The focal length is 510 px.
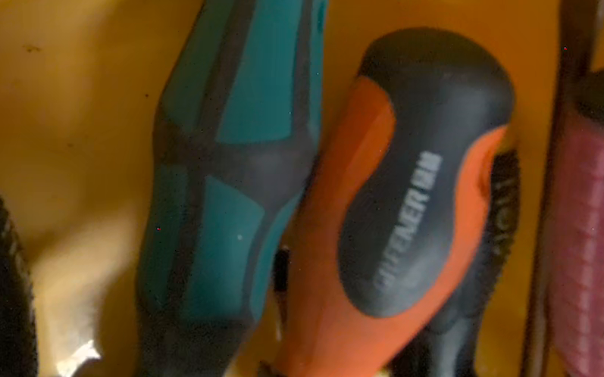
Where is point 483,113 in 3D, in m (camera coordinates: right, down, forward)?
(0.028, -0.012, 0.095)

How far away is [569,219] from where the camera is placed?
0.100m

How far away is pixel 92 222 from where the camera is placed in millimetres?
112

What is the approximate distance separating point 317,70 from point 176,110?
0.026 m

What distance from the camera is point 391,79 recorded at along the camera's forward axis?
3.66 inches

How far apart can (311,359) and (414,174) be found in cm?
4.0

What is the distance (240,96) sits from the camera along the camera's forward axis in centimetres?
8.7

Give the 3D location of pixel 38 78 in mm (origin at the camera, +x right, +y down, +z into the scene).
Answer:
(-55, -21, 96)

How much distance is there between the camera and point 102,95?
104mm

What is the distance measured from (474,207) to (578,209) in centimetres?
1.5

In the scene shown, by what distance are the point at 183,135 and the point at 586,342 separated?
7.8 centimetres

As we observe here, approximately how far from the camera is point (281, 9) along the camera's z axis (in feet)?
0.285

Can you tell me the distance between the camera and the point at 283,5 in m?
0.087

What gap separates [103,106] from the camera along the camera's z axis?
0.105 metres

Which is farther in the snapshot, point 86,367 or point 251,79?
point 86,367

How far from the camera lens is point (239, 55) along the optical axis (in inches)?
3.41

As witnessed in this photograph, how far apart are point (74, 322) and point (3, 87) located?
0.183 feet

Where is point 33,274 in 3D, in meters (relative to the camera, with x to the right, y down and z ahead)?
(-0.062, 0.019, 0.110)

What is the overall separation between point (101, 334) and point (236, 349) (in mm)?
40
